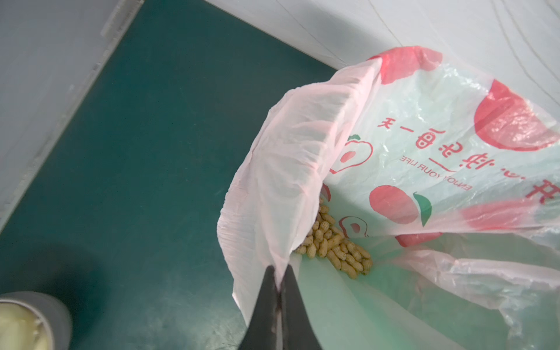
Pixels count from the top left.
the depth at the surface at (358, 68), in centimeters? Tell me briefly.
Answer: About 12.9 centimetres.
Which is at less depth: the surface at (216, 56) or the surface at (166, 281)? Answer in a sentence.
Answer: The surface at (166, 281) is nearer the lens.
From the viewpoint of this shot, is the surface at (97, 57) under 21 centimetres away? Reply YES or NO.
Answer: NO
Range to the surface at (353, 151), in centimeters? Tell me briefly.
Answer: Approximately 20.9 centimetres.
Give the depth of the surface at (265, 60) relative to the camera. I need it in centimeters. Tell me briefly.
Answer: Roughly 39.7 centimetres.
So how far away from us is the surface at (404, 103) in this picture, in centimeters? Answer in a sentence.
Answer: The camera is 15.4 centimetres from the surface at (404, 103).
